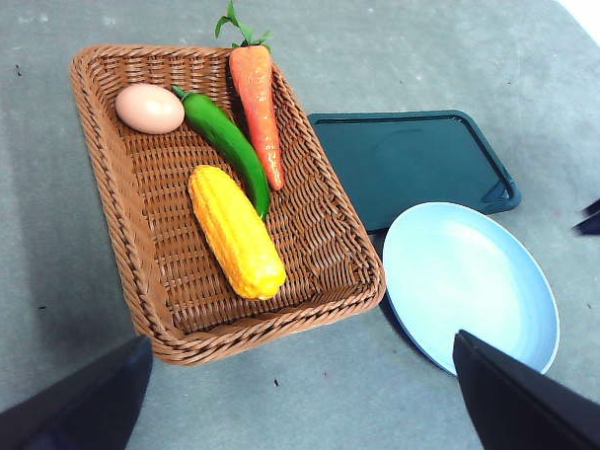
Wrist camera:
> How far is the red-orange carrot at column 250, row 58 from the tool's pointing line, up or down, in the wrist camera image?
up 8.1 cm
> Is the wicker basket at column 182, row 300 positioned to the left or right of the gripper in this frame?
left
> Need to align with the green pod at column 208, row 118: what's my horizontal and vertical correction?
left 9.2 cm; up 2.7 cm
> In the left-right direction, how far is the plate at column 460, row 273 from the fingers?
right 16.7 cm
> Operator check: the red-orange carrot at column 250, row 58 left or right of TCP?
left
